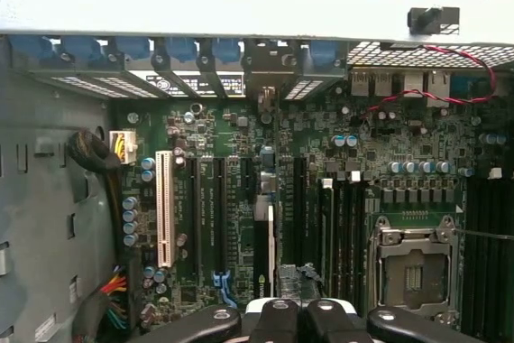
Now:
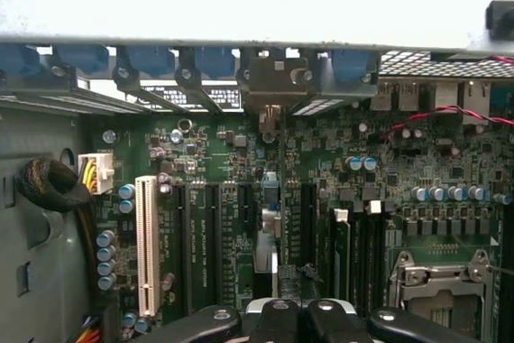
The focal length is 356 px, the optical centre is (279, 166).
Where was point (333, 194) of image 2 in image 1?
[321, 167]
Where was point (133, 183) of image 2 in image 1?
[153, 157]
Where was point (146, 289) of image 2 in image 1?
[164, 244]
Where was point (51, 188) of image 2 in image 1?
[94, 153]
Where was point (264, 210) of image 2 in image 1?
[262, 173]
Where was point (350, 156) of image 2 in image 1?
[335, 135]
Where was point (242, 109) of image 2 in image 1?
[244, 95]
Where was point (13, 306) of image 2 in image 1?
[64, 245]
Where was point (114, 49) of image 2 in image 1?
[152, 41]
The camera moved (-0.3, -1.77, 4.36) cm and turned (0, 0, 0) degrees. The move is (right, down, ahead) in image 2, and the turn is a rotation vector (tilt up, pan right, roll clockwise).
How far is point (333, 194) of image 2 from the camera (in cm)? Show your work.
Match in image 1: (321, 167)
Lens distortion: small
With the camera's turn undone = (321, 167) rotated by (0, 0, 0) degrees = (321, 167)
Parallax in y = 167 - 194 = -27 px
Pixels from centre = 167 - 166 = 1 px
Depth = (focal length * move down - pixels from centre * move ahead) / parallax = (356 * (-1.77) - 1 * 4.36) / (-27) = (-630.12 - 4.36) / (-27) = -634.48 / (-27) = 23.5 cm
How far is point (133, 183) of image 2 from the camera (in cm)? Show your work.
Match in image 1: (153, 157)
Lens distortion: small
With the camera's turn undone = (153, 157) rotated by (0, 0, 0) degrees = (153, 157)
Parallax in y = 157 - 183 = -26 px
Pixels from centre = 157 - 166 = -9 px
Depth = (focal length * move down - pixels from centre * move ahead) / parallax = (356 * (-1.77) - (-9) * 4.36) / (-26) = (-630.12 - (-39.24)) / (-26) = -590.88 / (-26) = 22.7 cm
